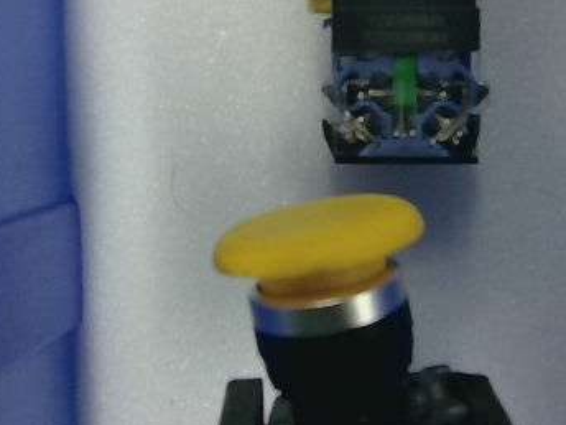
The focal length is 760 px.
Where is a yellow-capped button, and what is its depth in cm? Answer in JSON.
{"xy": [328, 244], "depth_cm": 14.3}
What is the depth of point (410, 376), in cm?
15.1
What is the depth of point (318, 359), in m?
0.14
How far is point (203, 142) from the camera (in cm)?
20.1
